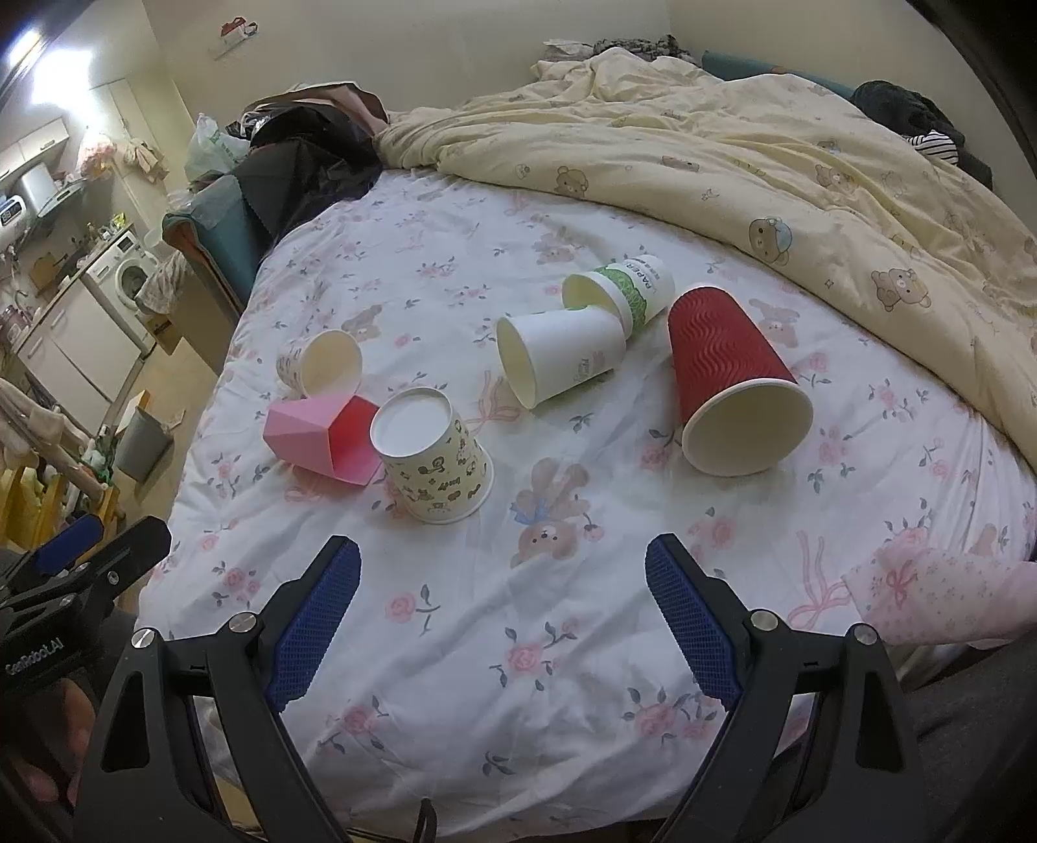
Which is nearer to the camera, would you say: the plain white cup at 561,360 or the cream bear-print duvet at 778,150? Format: JSON
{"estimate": "plain white cup"}
Actual length of the yellow patterned cup at 435,461, please. I need it in cm. Format: JSON
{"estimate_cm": 9.1}
Which sits in front relative to the camera, the red ribbed cup at 733,383 or the white patterned cup at 321,364? Format: JSON
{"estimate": "red ribbed cup"}
how far away is the pink faceted cup at 325,435 from the camera in this shot
I need it in cm. Format: JSON
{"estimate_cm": 25.3}
To grasp the yellow patterned cup at 435,461, what opening width is needed (cm)? Format: JSON
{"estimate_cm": 5.7}
